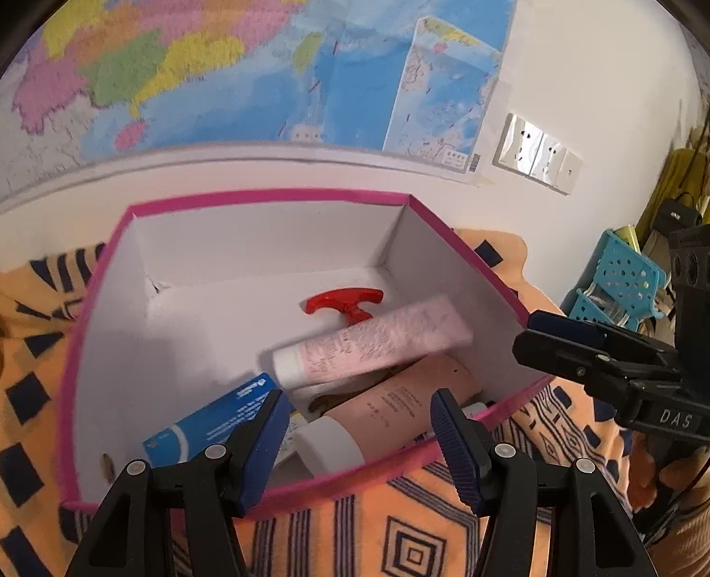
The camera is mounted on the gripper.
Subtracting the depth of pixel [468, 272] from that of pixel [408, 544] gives -10.9 cm.
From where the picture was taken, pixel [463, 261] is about 24.9 cm away.
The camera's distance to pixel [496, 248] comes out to 43.1 cm.
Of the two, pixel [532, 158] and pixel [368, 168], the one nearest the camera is pixel [368, 168].
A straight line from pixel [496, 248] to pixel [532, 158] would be 16.6 cm long.
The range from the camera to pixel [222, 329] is 24.6 cm.
